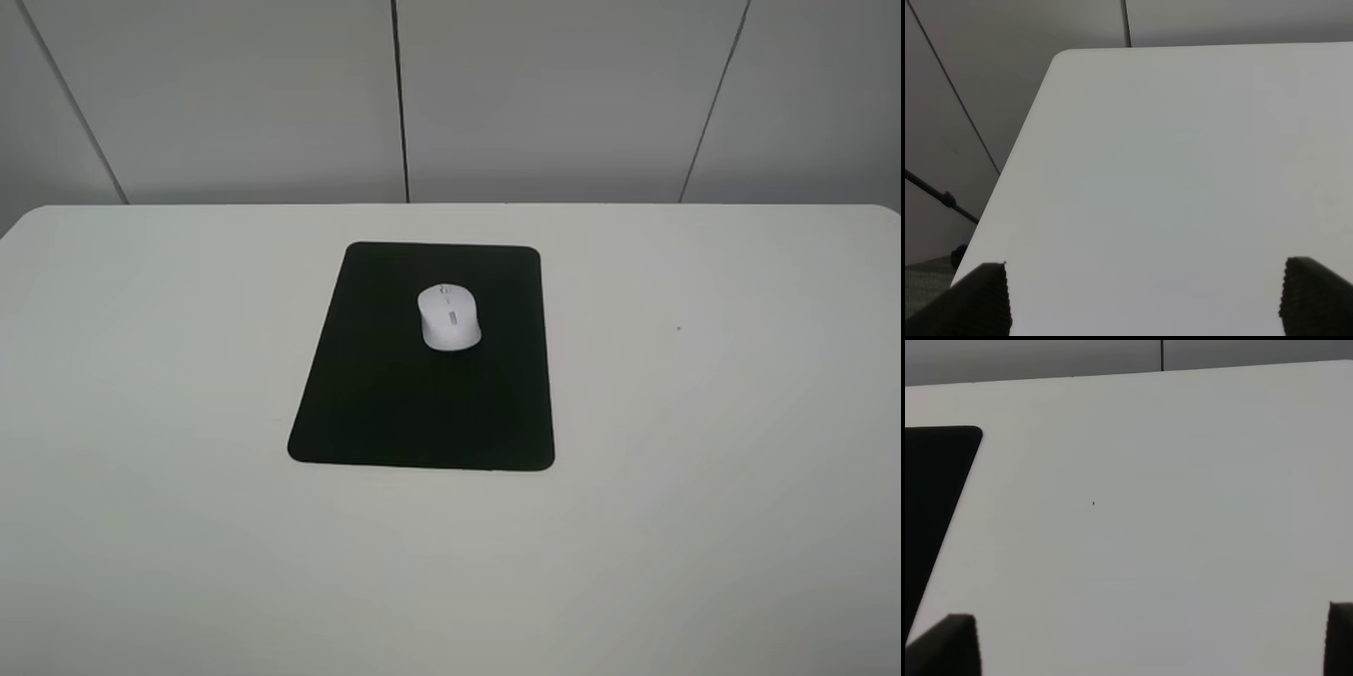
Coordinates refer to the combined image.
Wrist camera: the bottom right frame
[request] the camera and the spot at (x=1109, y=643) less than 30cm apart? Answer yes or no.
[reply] No
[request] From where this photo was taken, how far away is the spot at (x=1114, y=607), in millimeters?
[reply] I'd estimate 415mm.
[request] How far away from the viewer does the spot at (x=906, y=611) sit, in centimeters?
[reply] 43.1cm or so.
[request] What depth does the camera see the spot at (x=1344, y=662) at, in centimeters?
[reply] Roughly 10.9cm from the viewpoint.
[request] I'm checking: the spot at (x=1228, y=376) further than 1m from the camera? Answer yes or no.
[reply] No
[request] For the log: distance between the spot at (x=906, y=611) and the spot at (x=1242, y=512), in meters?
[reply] It comes to 0.317m.
